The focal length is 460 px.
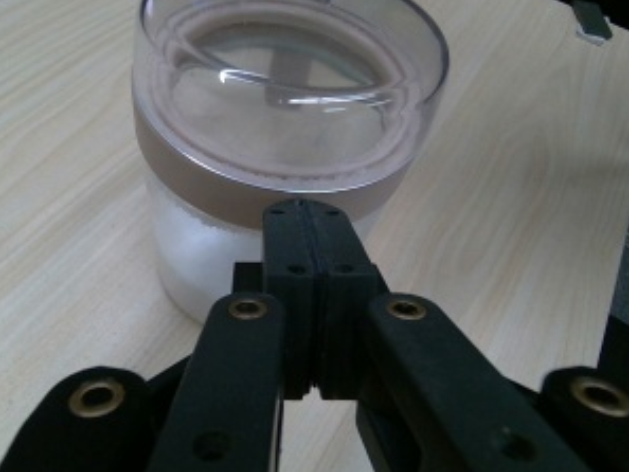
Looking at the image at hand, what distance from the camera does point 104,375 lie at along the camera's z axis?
0.060 metres

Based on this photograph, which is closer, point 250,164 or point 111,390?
point 111,390

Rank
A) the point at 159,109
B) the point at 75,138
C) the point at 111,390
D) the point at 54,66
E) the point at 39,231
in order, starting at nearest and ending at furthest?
the point at 111,390 → the point at 159,109 → the point at 39,231 → the point at 75,138 → the point at 54,66

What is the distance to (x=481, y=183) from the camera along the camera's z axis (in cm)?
25.3

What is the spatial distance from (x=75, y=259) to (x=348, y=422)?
0.125 metres

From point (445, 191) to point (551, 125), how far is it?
0.102 meters

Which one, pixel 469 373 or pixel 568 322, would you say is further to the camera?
pixel 568 322

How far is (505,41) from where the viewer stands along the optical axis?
34.0cm

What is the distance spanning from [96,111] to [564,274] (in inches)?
9.60

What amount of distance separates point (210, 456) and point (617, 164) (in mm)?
309

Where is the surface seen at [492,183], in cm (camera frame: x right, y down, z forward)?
(9.4, -2.8, 25.5)

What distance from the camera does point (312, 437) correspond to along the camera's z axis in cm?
16.3

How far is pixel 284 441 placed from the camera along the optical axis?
0.160 meters

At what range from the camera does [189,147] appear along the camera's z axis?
10.8 centimetres

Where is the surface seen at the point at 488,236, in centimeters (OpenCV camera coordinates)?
(8.4, 0.0, 23.4)

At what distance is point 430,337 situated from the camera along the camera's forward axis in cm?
7.0

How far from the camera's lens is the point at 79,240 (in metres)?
0.184

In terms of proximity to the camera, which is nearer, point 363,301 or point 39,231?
point 363,301

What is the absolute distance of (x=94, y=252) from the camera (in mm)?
183

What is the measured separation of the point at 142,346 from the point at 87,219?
0.210ft

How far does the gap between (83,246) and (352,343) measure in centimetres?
14.4

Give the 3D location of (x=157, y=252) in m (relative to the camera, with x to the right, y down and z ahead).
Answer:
(-0.062, 0.007, 0.176)

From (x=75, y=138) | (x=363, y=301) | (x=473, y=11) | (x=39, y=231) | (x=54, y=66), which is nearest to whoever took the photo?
(x=363, y=301)
